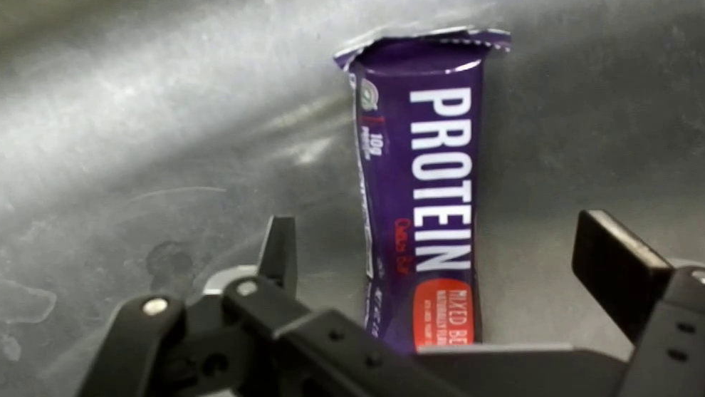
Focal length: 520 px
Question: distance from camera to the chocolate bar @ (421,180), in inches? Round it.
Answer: Looks like 6 in.

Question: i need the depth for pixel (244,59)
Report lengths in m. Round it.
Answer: 0.16 m, roughly.

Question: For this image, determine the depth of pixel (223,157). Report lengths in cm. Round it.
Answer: Roughly 17 cm.

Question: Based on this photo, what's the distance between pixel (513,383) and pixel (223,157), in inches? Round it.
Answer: The distance is about 5 in.

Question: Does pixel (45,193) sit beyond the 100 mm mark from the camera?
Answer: Yes.

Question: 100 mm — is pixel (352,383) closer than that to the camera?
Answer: Yes.

